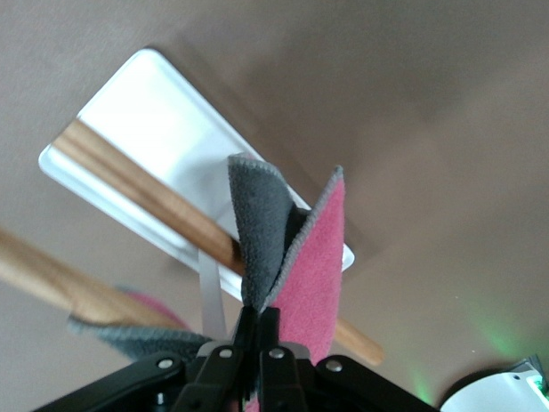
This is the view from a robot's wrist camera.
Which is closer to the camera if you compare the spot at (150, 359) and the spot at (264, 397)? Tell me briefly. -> Looks like the spot at (264, 397).
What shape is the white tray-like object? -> It is a rectangle with rounded corners.
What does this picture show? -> A black gripper is at a piece of pink and grey fabric, with wooden sticks and a white tray-like object nearby on a plain brownish surface.
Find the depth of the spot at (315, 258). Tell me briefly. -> Approximately 16.9 centimetres.
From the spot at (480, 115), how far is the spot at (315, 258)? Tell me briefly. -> Best guess: 20.3 centimetres.
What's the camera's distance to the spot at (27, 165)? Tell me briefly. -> Around 22.7 centimetres.
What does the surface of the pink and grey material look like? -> It looks soft and fuzzy, like towelling.
